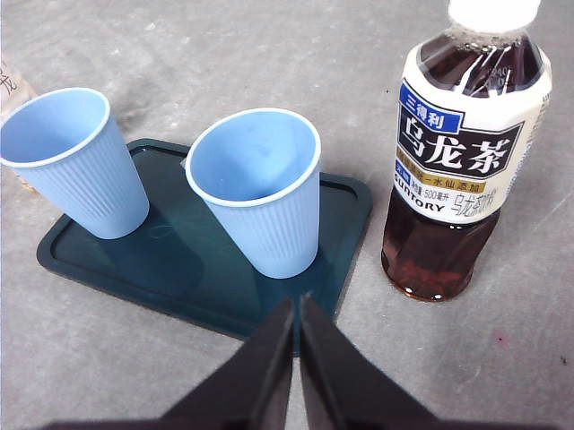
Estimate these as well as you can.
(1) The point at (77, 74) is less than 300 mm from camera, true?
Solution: no
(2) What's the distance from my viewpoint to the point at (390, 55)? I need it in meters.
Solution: Roughly 0.456 m from the viewpoint.
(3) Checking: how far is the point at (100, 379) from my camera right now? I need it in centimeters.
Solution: That's 28.2 cm.
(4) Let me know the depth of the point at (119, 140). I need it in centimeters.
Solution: Approximately 30.3 cm.
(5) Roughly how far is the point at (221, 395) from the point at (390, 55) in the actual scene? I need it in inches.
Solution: I'd say 17.9 in.
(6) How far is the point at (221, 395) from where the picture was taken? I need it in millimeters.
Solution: Maybe 72 mm.
